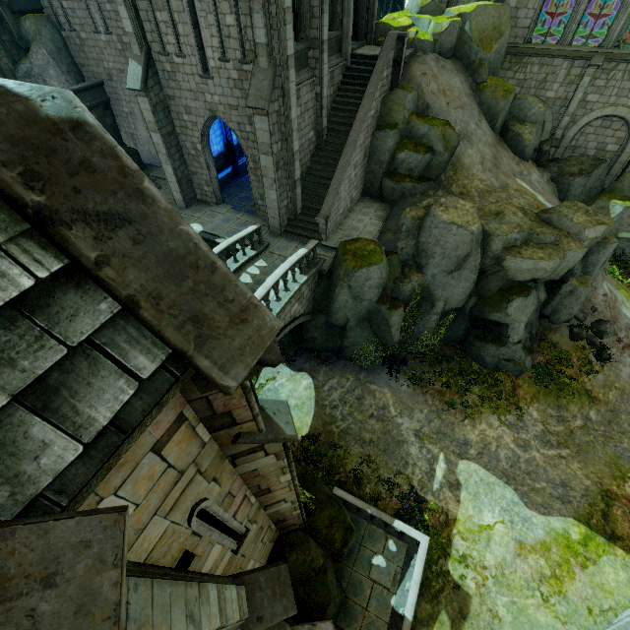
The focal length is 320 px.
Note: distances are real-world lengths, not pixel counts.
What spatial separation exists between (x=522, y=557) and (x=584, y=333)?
38.9 ft

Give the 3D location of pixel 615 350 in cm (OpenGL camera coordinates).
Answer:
(1711, -204, -1792)

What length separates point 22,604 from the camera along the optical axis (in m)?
1.46

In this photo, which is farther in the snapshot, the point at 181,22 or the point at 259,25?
the point at 181,22

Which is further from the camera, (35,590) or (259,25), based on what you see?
(259,25)

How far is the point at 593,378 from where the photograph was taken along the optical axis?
17.3 m

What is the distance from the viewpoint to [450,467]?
1484cm

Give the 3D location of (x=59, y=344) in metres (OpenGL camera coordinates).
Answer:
(-1.72, -0.20, -2.13)

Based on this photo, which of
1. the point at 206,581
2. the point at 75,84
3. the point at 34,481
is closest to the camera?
the point at 34,481

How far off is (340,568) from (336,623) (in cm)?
144

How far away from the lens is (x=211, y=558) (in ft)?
18.0

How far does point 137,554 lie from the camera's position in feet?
11.2

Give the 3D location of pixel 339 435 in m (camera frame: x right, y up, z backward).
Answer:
(1.19, -5.95, -15.55)

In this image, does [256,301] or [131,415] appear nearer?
[131,415]

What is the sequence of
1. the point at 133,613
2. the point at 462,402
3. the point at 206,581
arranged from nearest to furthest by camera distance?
the point at 133,613, the point at 206,581, the point at 462,402

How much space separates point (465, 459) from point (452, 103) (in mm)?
18821

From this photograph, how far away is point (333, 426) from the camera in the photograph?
52.1 feet

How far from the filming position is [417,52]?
17609mm

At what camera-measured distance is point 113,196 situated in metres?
2.31

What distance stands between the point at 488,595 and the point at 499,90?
81.4ft

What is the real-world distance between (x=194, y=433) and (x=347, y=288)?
1194 centimetres

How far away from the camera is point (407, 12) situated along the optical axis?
64.9 feet

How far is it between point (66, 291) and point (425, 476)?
16.0 metres
